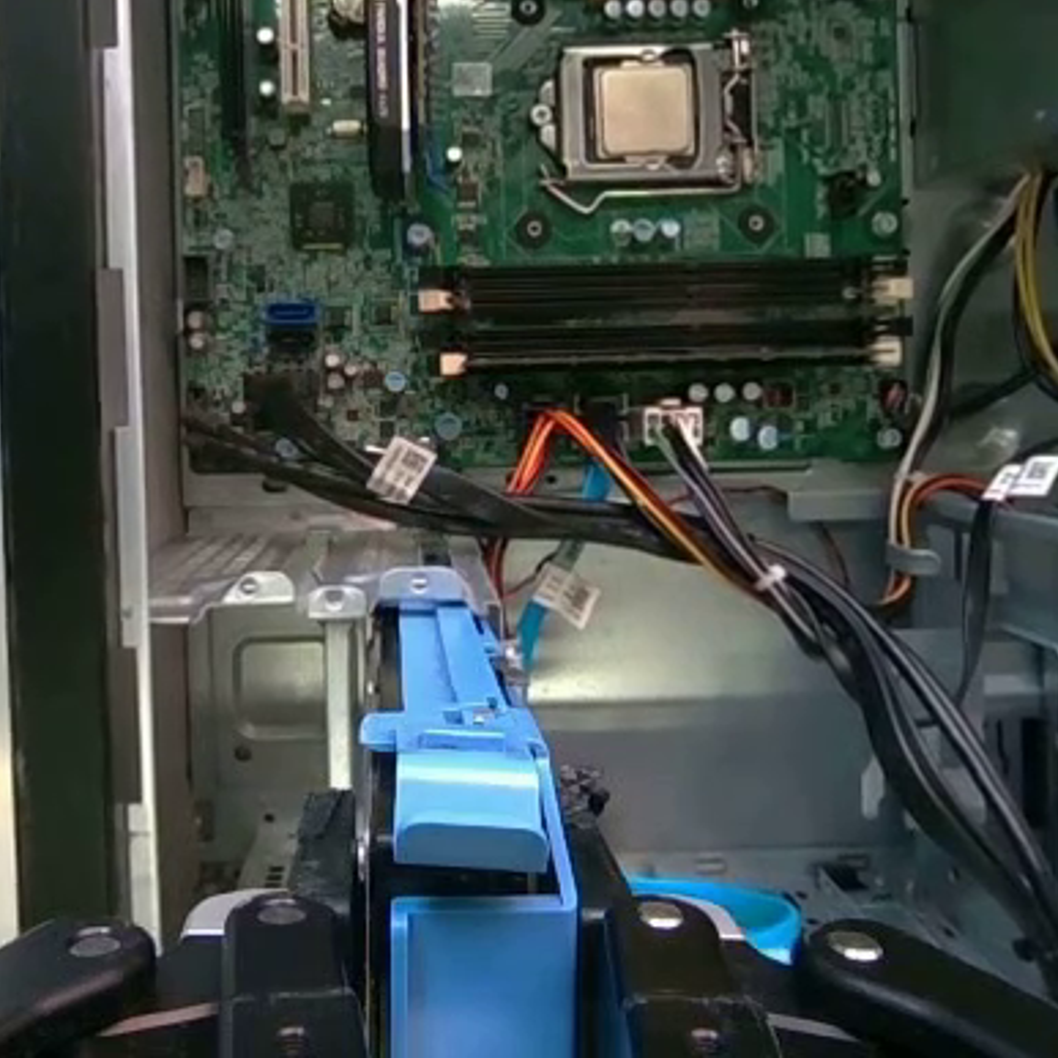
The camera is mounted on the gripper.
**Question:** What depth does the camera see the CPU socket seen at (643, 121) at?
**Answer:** Around 35.9 centimetres.

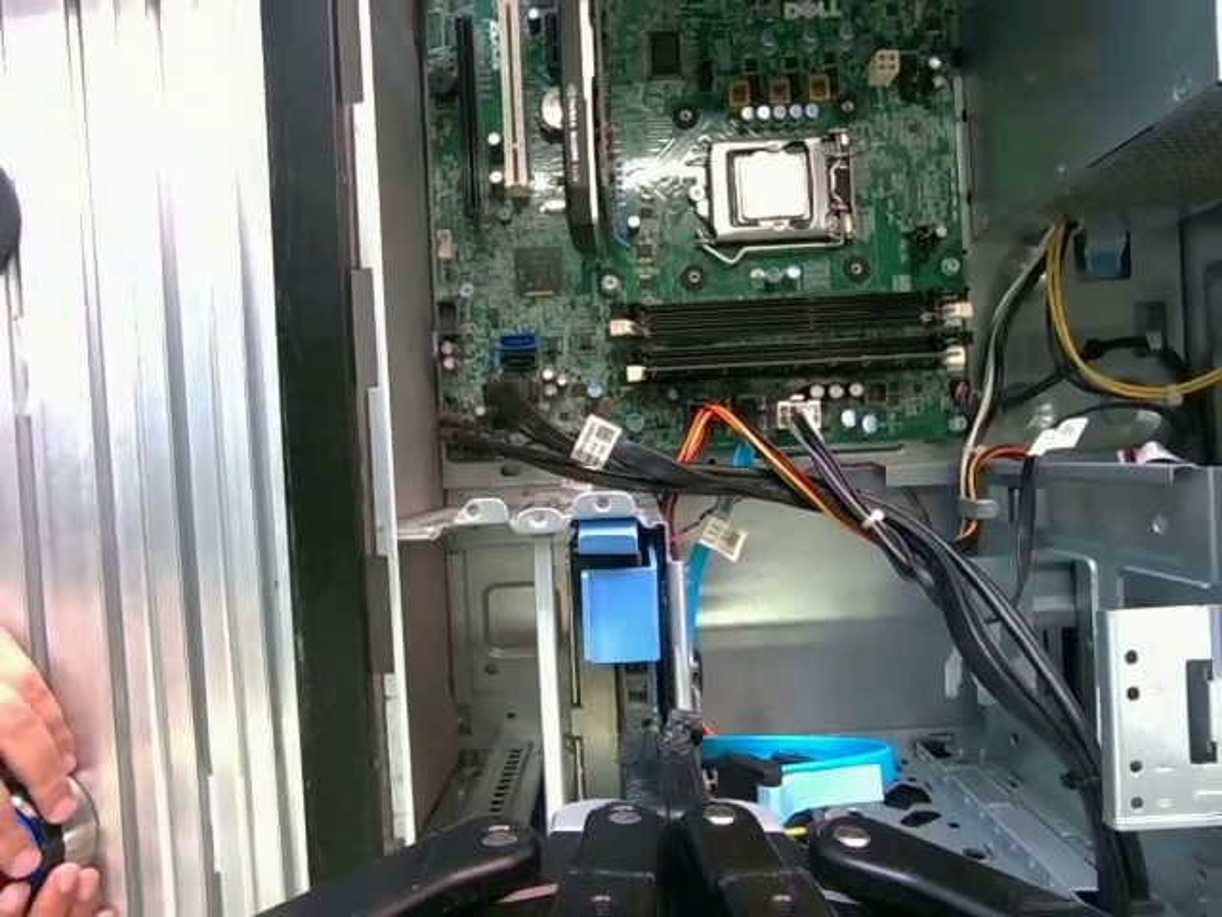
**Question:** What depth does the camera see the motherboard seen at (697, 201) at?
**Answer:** Around 34.7 centimetres.

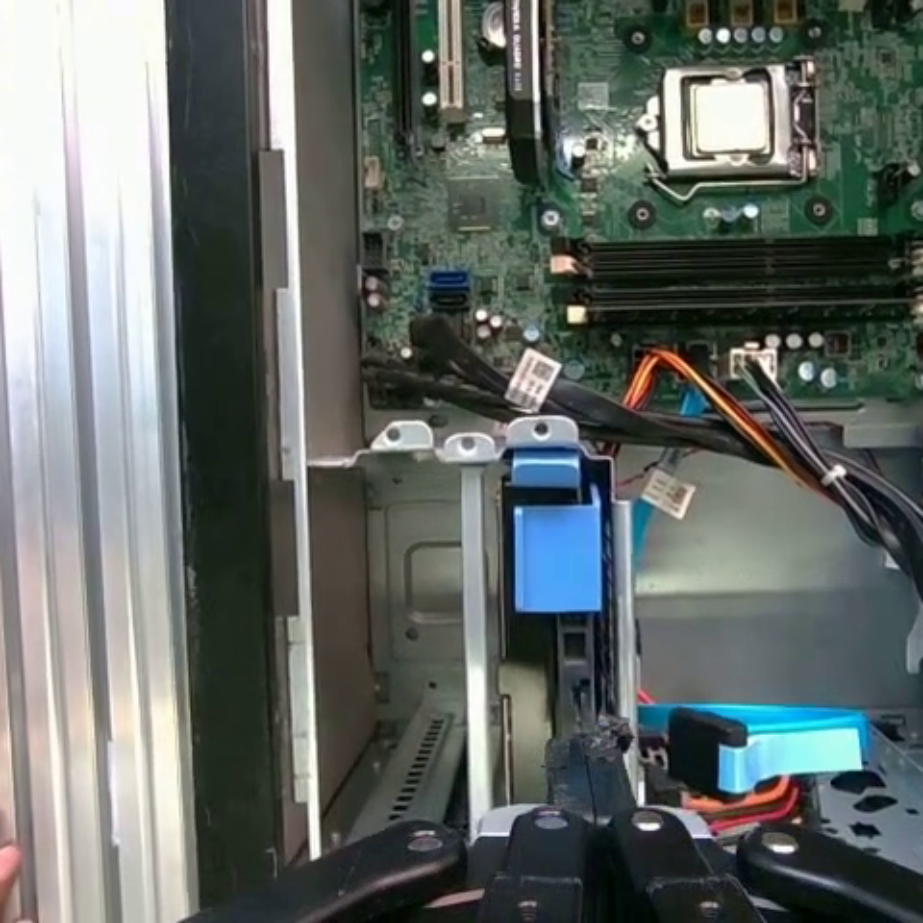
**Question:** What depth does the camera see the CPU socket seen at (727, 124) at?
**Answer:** Around 31.8 centimetres.

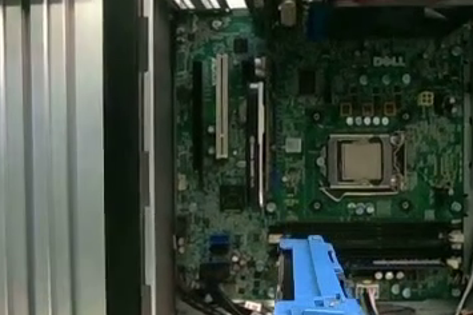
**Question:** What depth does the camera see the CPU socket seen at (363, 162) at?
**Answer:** Around 44.0 centimetres.

